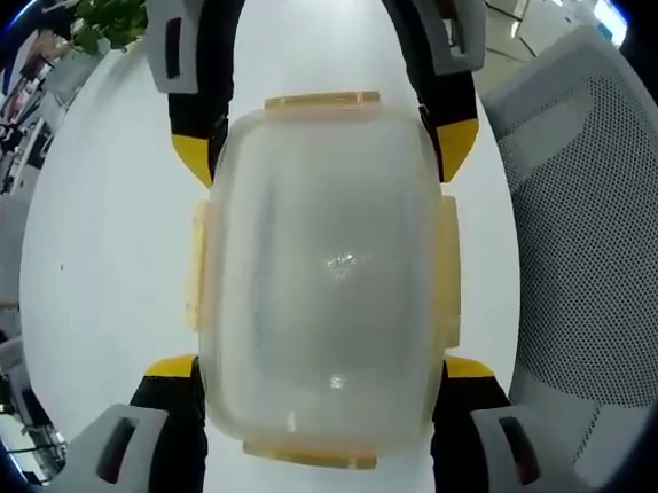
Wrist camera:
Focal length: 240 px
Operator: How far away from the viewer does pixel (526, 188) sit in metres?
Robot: 0.169
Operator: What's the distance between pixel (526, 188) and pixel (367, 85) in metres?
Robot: 0.183
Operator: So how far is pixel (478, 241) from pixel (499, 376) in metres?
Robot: 0.110
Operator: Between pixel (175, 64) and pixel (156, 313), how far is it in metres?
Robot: 0.199
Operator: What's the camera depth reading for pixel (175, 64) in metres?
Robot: 0.061
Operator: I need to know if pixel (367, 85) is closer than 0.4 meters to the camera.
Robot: Yes
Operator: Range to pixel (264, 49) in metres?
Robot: 0.227
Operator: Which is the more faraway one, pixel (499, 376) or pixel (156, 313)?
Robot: pixel (156, 313)
